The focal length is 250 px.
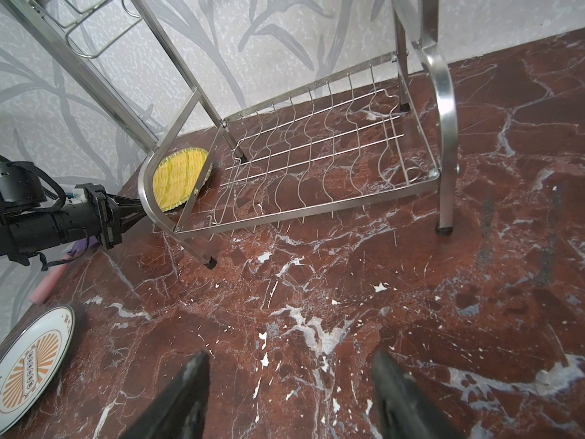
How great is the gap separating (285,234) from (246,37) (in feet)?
1.408

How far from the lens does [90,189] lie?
423 millimetres

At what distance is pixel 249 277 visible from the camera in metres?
0.337

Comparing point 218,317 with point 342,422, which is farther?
point 218,317

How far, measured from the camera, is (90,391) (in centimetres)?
32.8

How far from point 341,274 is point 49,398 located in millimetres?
453

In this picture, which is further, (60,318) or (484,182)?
(60,318)

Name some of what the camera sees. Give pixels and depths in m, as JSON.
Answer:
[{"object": "floor", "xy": [477, 304], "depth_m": 0.222}]

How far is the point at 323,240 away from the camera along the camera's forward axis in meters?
0.326

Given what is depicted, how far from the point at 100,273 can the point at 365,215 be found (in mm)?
514

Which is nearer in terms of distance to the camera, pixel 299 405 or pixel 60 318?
pixel 299 405

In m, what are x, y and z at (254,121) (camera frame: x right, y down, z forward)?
(-0.094, -0.224, 0.604)

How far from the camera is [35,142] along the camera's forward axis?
0.595 metres

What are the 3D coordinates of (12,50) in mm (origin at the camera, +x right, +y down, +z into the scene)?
(-650, -368, 562)

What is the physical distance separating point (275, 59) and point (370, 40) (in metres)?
0.199

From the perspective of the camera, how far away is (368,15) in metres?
0.447

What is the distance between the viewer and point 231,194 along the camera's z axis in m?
0.466

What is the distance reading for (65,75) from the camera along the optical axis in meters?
0.648
